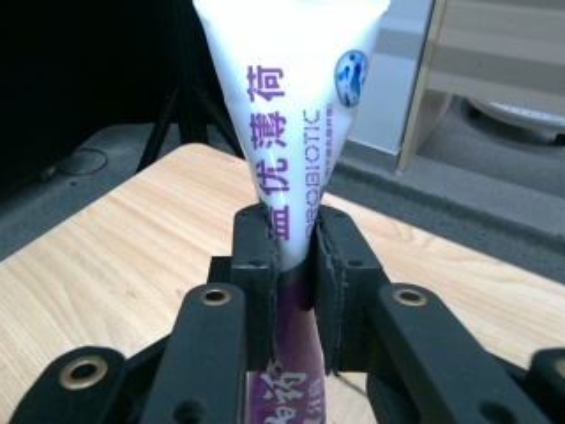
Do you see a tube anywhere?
Yes

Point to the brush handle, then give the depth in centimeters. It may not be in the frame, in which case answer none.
none

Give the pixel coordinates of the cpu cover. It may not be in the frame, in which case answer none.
none

